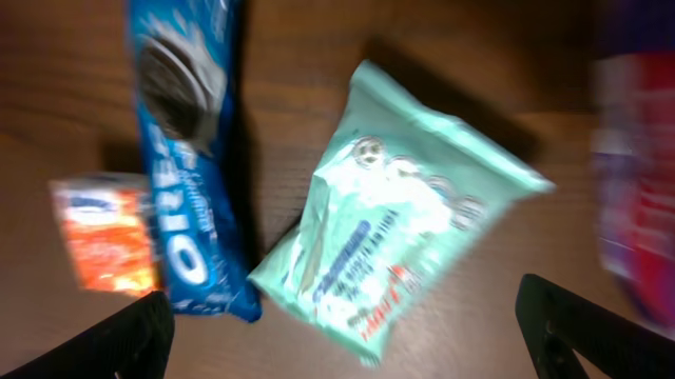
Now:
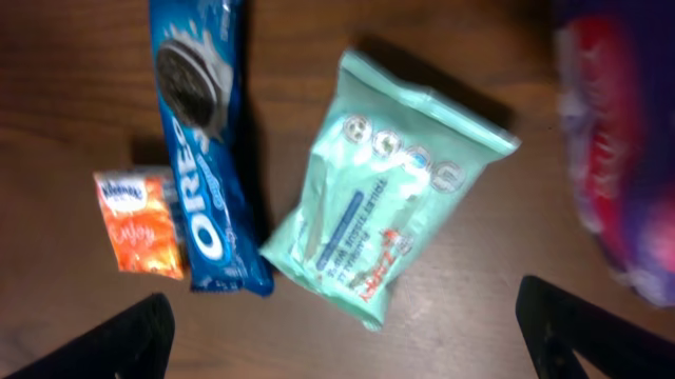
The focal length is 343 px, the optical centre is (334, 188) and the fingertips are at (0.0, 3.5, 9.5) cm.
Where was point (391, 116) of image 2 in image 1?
[409, 141]
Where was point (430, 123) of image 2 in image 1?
[452, 152]
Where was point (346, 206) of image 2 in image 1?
[349, 236]
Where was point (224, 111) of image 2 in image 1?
[214, 121]
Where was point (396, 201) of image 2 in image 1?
[407, 235]
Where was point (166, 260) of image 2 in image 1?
[138, 280]
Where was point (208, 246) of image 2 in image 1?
[189, 269]
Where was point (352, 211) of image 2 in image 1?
[356, 242]
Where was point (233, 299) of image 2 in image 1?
[215, 323]
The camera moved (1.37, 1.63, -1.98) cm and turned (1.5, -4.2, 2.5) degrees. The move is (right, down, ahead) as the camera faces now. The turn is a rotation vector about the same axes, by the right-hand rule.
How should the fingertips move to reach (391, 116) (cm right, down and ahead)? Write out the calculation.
Same point in image 1: (409, 141)
Lens distortion: small
Without the rotation = (409, 141) rotated by (-1.5, 4.2, -2.5) degrees = (434, 145)
Shift in x = 434 − 391 = 43 px
Pixels from centre = 434 − 334 = 100 px
Depth = (focal length × move right − pixels from centre × move ahead) ÷ shift = (343 × 1.37 − 100 × (-1.98)) ÷ 43 = (469.91 − (-198)) ÷ 43 = 667.91 ÷ 43 = 15.5 cm
Right of the camera = (x − centre x) × depth ÷ focal length = (391 − 334) × 15.5 ÷ 343 = 2.6 cm
Down from the camera = (y − centre y) × depth ÷ focal length = (116 − 188) × 15.5 ÷ 343 = -3.3 cm
Offset = (right, down, depth) − fingertips = (2.6, -3.3, 15.5) − (0.0, 3.5, 9.5) = (2.6, -6.8, 6.0) cm
Would the fingertips close on that exact spot? no
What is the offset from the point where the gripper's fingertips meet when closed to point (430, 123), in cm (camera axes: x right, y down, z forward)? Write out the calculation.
Same point in image 1: (452, 152)
Lens distortion: small
Without the rotation = (452, 152) rotated by (-1.5, 4.2, -2.5) degrees = (479, 154)
Shift in x = 479 − 430 = 49 px
Pixels from centre = 479 − 334 = 145 px
Depth = (focal length × move right − pixels from centre × move ahead) ÷ shift = (343 × 1.37 − 145 × (-1.98)) ÷ 49 = (469.91 − (-287.1)) ÷ 49 = 757.01 ÷ 49 = 15.4 cm
Right of the camera = (x − centre x) × depth ÷ focal length = (430 − 334) × 15.4 ÷ 343 = 4.3 cm
Down from the camera = (y − centre y) × depth ÷ focal length = (123 − 188) × 15.4 ÷ 343 = -2.9 cm
Offset = (right, down, depth) − fingertips = (4.3, -2.9, 15.4) − (0.0, 3.5, 9.5) = (4.3, -6.4, 5.9) cm
Would the fingertips close on that exact spot? no
